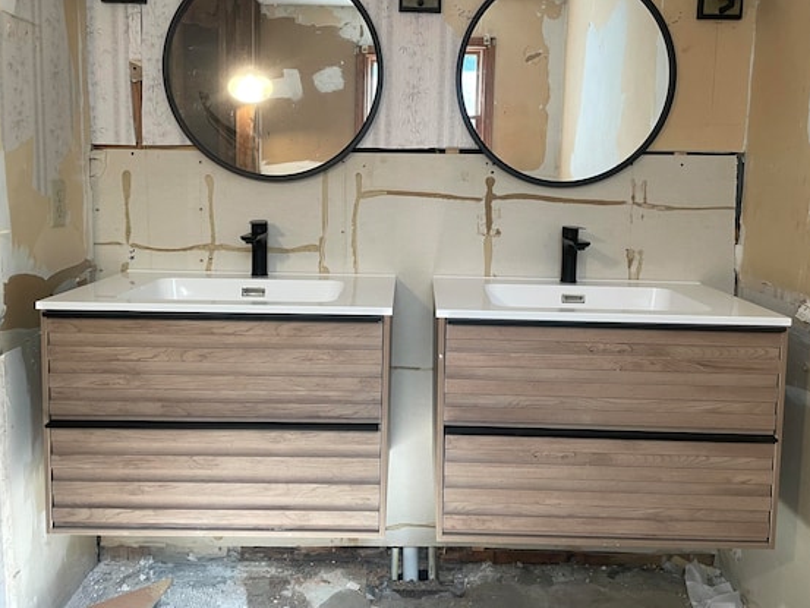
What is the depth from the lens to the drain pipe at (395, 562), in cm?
204.9
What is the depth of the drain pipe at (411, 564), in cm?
203.5
